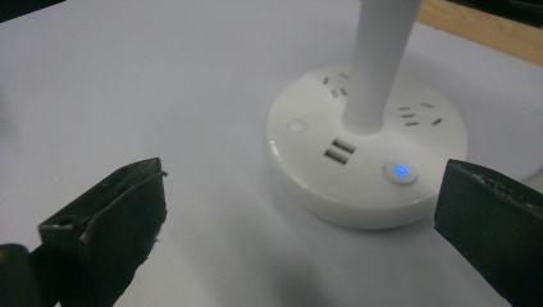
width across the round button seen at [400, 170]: 1.6 cm
